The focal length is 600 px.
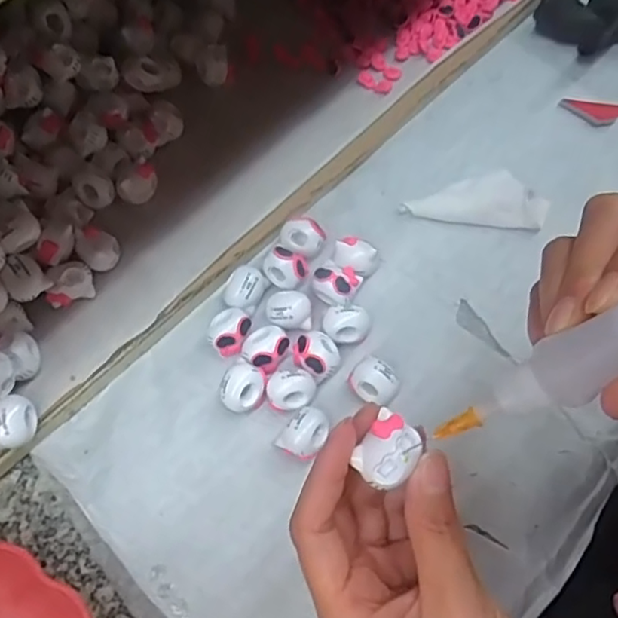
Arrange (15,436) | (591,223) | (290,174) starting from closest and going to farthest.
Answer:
(591,223)
(15,436)
(290,174)

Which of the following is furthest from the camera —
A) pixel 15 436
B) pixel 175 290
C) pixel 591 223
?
pixel 175 290

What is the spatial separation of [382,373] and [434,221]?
0.354 ft

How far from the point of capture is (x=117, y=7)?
1.266 feet

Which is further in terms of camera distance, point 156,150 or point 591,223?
point 156,150

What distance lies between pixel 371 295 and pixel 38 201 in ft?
0.653

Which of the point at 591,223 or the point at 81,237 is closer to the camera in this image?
the point at 591,223

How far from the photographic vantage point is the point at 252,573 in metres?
0.291

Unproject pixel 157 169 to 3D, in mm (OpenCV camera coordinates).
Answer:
(-92, -85, 368)

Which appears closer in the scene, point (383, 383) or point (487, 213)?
point (383, 383)

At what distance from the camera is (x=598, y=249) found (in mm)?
188

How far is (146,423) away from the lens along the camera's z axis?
320mm

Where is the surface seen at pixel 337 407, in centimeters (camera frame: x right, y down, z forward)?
(1.5, 5.3, 32.5)

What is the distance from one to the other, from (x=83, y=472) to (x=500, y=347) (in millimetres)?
230

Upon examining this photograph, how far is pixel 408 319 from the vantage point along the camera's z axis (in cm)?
34.1

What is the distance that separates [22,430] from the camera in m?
0.294

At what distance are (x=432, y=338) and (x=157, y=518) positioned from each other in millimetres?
172

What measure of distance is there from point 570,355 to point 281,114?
0.266 meters

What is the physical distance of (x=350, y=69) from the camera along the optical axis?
39.6cm

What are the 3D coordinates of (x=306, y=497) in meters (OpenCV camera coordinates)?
(-0.001, 0.066, 0.212)

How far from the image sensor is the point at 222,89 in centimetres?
39.3

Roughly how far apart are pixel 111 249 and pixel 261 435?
133 mm

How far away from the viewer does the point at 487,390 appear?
32.3cm
